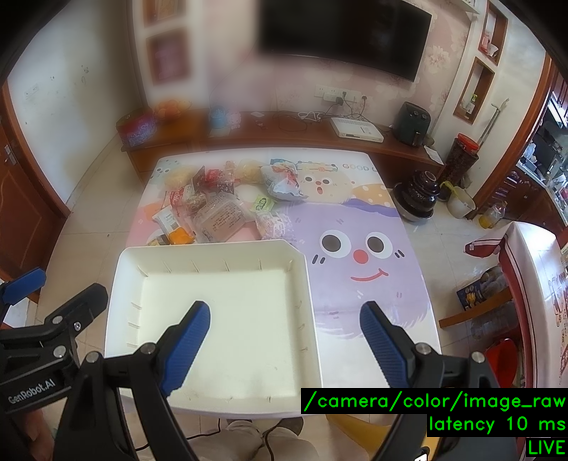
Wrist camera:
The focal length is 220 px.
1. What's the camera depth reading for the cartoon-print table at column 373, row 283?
15.3 inches
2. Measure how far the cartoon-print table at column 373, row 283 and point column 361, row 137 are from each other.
45.6 inches
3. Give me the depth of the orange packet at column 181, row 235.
16.0 inches
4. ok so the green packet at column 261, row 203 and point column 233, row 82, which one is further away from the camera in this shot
point column 233, row 82
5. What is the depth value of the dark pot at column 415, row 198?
48.9 inches
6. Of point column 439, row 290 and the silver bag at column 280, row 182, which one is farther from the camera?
point column 439, row 290
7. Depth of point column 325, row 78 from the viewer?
44.9 inches
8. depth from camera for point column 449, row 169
52.2 inches
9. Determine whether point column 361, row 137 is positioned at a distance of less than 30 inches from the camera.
no
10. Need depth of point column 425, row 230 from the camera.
52.8 inches
